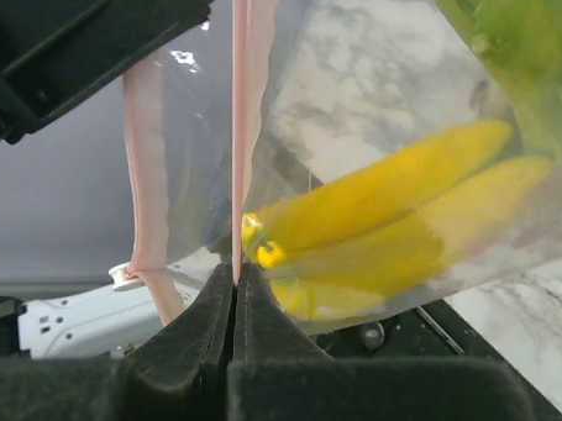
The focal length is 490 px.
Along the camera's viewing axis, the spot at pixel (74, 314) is 435 millimeters out.
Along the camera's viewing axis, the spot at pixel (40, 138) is 597 millimeters out.
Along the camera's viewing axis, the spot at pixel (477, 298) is 426 millimeters out.
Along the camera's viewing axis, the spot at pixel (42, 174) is 626 millimeters out.
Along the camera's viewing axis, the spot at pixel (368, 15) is 546 millimeters out.
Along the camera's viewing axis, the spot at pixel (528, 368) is 390 millimeters out.
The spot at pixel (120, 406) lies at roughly 35 millimeters from the camera.
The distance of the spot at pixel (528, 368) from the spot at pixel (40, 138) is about 583 millimeters.
